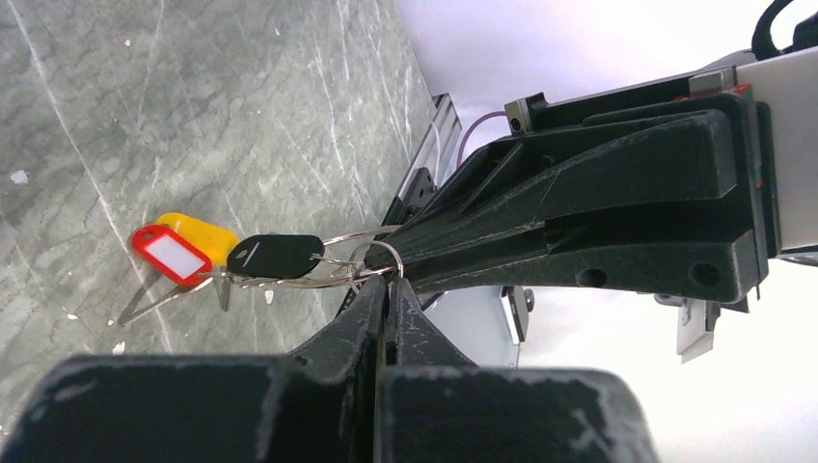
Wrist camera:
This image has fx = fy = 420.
**Question:** If the gripper moves right in the camera's view, relative to the red-tagged key seen at <163, 248> is it heading toward it or away from it?
**Answer:** away from it

**Question:** Suppose the image were accidentally flipped top-to-bottom. On which side of centre would the red-tagged key seen at <163, 248> then be, left or right?
**Answer:** left

